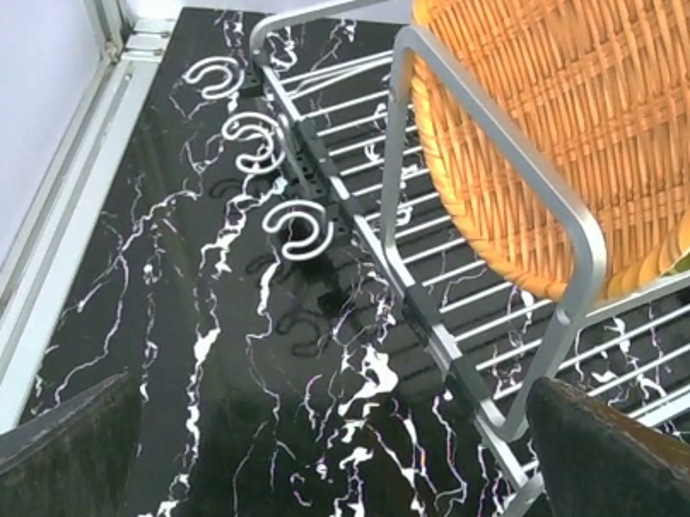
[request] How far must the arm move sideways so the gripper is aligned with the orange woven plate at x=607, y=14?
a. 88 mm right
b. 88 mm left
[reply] a. 88 mm right
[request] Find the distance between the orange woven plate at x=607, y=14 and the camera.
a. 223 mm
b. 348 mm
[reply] a. 223 mm
